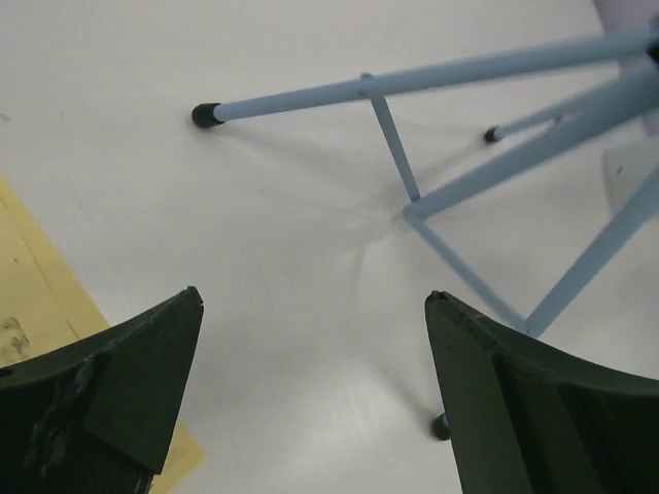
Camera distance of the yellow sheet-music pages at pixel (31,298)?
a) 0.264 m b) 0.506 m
a)

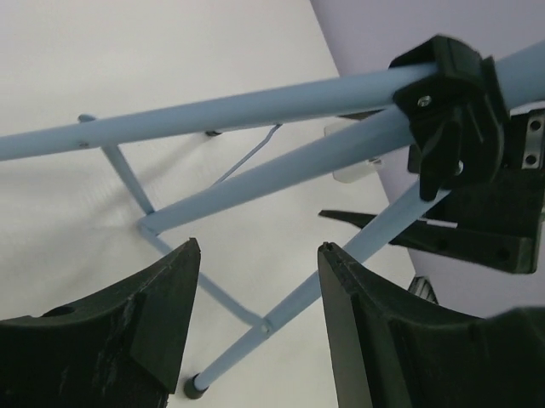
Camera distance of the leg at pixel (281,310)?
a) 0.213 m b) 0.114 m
a)

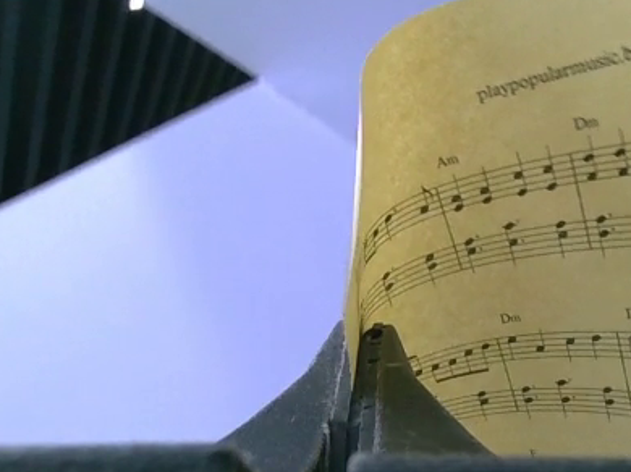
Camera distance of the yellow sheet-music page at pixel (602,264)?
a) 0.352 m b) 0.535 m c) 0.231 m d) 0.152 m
d)

